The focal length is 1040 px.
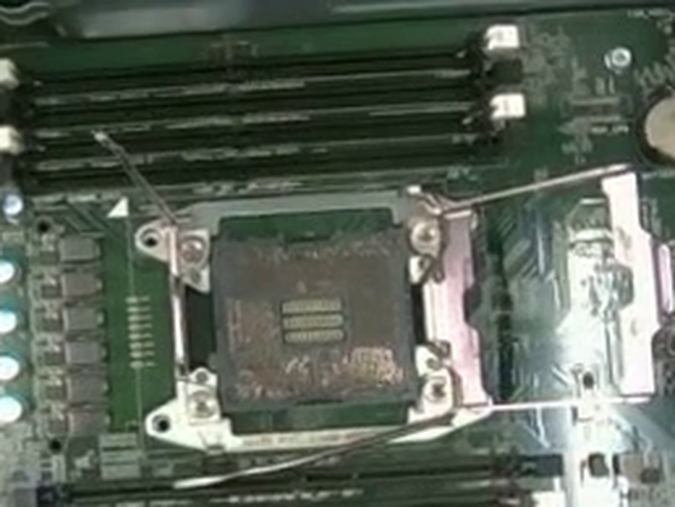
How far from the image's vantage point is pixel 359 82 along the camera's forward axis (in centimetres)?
32.7

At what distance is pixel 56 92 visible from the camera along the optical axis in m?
0.31

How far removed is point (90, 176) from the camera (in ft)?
1.02

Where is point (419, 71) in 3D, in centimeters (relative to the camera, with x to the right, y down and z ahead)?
(2.4, -5.5, 32.9)

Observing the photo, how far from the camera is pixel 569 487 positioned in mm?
316

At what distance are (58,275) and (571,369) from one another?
0.16m

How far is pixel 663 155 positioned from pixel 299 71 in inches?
4.43

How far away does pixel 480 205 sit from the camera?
32.7cm

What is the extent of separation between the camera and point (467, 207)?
0.32m

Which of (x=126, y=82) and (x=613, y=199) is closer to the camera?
(x=613, y=199)

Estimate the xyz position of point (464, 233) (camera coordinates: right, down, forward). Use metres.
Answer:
(0.037, -0.005, 0.316)

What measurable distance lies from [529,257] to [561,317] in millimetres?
21

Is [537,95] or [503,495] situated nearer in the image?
[503,495]

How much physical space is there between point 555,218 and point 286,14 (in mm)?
103

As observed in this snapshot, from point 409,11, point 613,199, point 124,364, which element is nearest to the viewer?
point 613,199

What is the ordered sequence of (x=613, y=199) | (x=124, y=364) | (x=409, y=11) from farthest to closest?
(x=409, y=11) → (x=124, y=364) → (x=613, y=199)

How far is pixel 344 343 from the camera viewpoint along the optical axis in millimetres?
312

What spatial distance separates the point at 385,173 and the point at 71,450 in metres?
0.13

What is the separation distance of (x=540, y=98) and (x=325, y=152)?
69mm

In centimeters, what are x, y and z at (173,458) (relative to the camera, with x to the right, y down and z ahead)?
(-4.9, 6.1, 30.3)

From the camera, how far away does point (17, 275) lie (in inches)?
11.86

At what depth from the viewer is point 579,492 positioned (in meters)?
0.32
